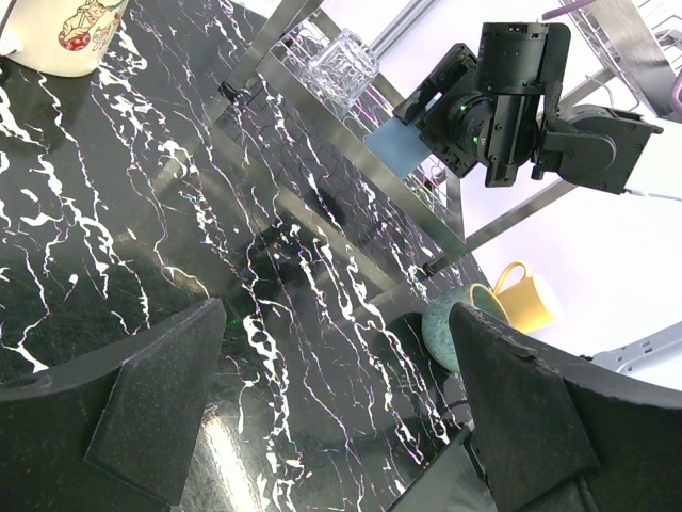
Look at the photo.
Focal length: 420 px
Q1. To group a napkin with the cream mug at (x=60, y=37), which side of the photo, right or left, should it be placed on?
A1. left

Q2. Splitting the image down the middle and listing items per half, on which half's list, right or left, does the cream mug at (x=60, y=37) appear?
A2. left

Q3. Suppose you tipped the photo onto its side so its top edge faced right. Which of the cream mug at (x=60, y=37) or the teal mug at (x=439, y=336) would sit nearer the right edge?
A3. the cream mug

